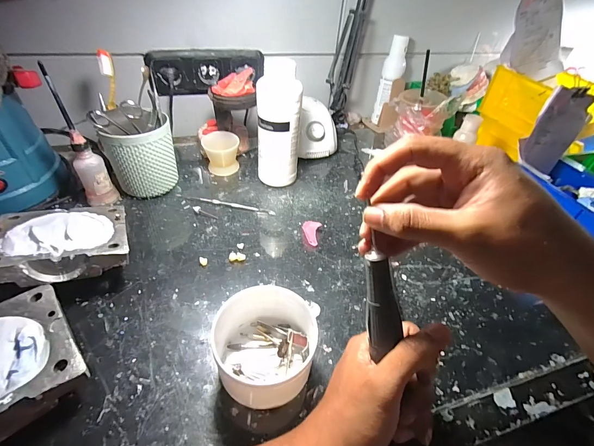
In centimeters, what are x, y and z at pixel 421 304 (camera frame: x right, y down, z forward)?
(15.1, 9.9, 37.4)

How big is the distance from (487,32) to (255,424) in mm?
1308

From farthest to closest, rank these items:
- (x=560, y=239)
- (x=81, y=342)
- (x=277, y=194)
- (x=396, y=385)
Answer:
(x=277, y=194) → (x=81, y=342) → (x=396, y=385) → (x=560, y=239)

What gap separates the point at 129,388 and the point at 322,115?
1.718 ft

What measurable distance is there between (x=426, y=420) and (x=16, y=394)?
31.8cm

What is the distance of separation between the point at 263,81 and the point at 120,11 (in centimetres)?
32.1

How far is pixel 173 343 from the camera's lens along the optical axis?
31.8 cm

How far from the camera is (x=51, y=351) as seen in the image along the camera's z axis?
0.264 metres

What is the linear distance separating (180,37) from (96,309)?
543mm

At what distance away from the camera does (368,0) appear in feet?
1.906

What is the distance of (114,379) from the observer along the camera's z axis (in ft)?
0.944

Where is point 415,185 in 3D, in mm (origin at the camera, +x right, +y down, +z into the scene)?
(82, -26, 213)

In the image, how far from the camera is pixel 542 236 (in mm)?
163

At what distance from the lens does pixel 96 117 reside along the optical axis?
40.6 centimetres

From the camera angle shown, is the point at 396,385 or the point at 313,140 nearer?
the point at 396,385

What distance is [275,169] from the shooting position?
20.13 inches

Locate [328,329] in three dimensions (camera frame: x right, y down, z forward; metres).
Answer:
(0.035, 0.118, 0.341)

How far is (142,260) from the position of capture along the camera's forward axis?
0.397m

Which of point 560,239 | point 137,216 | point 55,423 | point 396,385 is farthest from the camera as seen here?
point 137,216

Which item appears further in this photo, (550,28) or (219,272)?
(550,28)

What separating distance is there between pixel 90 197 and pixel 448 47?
1.223 m

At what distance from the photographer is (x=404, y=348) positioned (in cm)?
21.6

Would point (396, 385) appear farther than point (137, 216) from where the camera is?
No
